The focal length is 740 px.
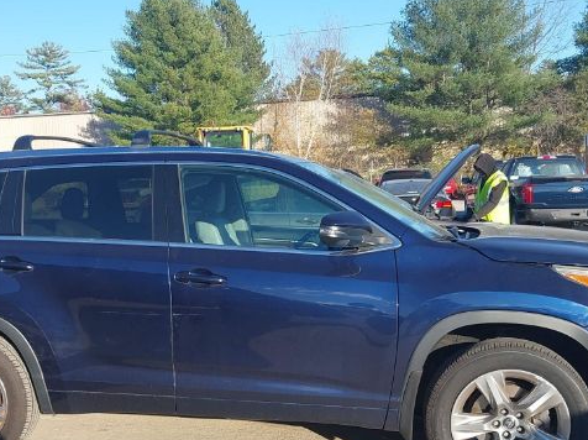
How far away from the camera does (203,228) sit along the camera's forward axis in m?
4.20

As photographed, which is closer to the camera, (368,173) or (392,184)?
(392,184)

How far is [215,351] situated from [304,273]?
647 mm

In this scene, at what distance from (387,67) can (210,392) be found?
3389 centimetres

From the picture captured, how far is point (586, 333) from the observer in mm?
3758

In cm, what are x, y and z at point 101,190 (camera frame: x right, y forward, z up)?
(-114, 433, 17)

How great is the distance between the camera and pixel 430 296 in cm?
383

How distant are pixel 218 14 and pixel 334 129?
14.4 meters

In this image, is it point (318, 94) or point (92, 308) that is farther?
point (318, 94)

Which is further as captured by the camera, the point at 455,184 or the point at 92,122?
the point at 92,122

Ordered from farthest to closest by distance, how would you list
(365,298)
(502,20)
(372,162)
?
1. (372,162)
2. (502,20)
3. (365,298)

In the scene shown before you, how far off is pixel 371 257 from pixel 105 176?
165 cm

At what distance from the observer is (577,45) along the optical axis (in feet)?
122

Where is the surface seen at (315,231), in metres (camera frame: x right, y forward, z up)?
(0.12, 4.30, -0.07)

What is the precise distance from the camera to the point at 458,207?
7101 millimetres

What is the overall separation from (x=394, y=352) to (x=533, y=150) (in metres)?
35.1

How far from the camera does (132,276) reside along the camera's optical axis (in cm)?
404

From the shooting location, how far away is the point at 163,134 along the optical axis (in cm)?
535

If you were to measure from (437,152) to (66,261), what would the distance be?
33.7 meters

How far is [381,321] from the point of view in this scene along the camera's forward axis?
383cm

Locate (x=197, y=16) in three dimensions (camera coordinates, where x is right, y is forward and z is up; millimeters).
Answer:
(-4820, 37032, 9948)

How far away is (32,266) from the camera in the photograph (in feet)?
13.6

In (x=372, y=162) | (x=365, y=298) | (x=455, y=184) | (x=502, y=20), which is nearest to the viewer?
(x=365, y=298)
